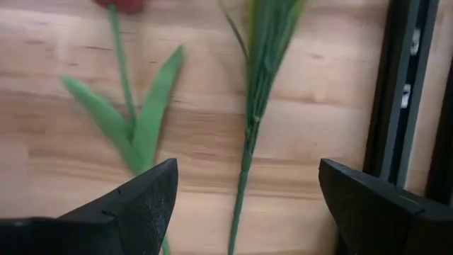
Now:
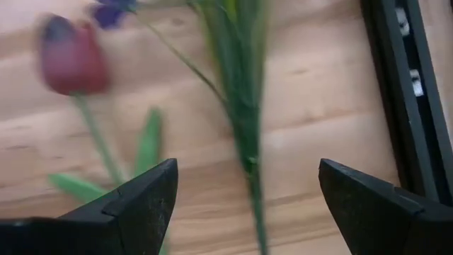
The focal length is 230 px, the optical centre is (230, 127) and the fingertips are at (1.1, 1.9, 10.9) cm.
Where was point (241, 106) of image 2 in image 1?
[261, 68]
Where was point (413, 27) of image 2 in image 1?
[421, 49]
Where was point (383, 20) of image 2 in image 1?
[400, 36]
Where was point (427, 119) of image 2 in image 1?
[402, 129]
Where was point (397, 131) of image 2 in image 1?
[376, 132]
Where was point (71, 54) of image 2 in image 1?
out of view
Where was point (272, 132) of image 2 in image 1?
[277, 100]
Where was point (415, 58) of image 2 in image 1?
[413, 76]
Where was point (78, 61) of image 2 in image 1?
out of view
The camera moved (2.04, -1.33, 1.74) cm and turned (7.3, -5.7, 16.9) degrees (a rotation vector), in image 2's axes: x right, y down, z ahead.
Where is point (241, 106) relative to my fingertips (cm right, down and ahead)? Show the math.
Same point in image 1: (261, 68)
Lens distortion: small
With the camera's turn undone = (261, 68) rotated by (-7.3, 5.7, -16.9) degrees = (269, 88)
Shift in x = 269 - 241 = 28 px
Pixels from centre = 269 - 230 = 39 px
Depth = (focal length · move right - pixels from centre · move ahead) / shift = (230 · 2.04 - 39 · 1.74) / 28 = (469.2 - 67.86) / 28 = 401.34 / 28 = 14.3 cm
Right of the camera = (x - centre x) · depth / focal length = (241 - 230) · 14.3 / 230 = 0.7 cm
Down from the camera = (y - centre y) · depth / focal length = (106 - 127) · 14.3 / 230 = -1.3 cm
From the fingertips = (right, down, depth) - fingertips = (0.7, -1.3, 14.3) - (1.1, 1.9, 10.9) = (-0.4, -3.2, 3.4) cm
Between the fingers? no
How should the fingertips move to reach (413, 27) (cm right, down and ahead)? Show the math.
Same point in image 1: (421, 49)
Lens distortion: small
With the camera's turn undone = (421, 49) rotated by (-7.3, 5.7, -16.9) degrees = (422, 19)
Shift in x = 422 - 413 = 9 px, too small to triangulate
Depth ≈ 13.3 cm
Right of the camera = (x - centre x) · depth / focal length = (413 - 230) · 13.3 / 230 = 10.6 cm
Down from the camera = (y - centre y) · depth / focal length = (27 - 127) · 13.3 / 230 = -5.8 cm
From the fingertips = (right, down, depth) - fingertips = (10.6, -5.8, 13.3) - (1.1, 1.9, 10.9) = (9.5, -7.7, 2.4) cm
Between the fingers? no
